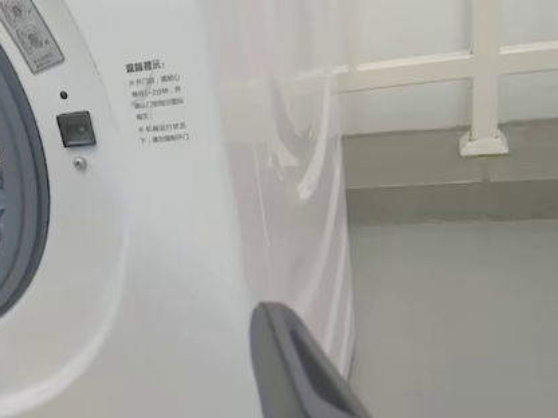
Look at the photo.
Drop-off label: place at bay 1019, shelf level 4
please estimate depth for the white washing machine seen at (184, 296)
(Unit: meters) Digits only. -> 0.42
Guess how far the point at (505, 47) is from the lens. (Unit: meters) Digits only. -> 1.32
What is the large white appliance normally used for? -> Washing clothes
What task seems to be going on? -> A gripper is near a front-loading washing machine, perhaps to open it or handle laundry, but the exact task isn't clear.
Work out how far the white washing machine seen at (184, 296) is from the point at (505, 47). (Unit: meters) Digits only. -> 1.06
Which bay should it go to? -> Bay 1019
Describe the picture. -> A gray gripper finger is in front of a white front-loading machine with Chinese text on it, beside a gray floor and a white railing.
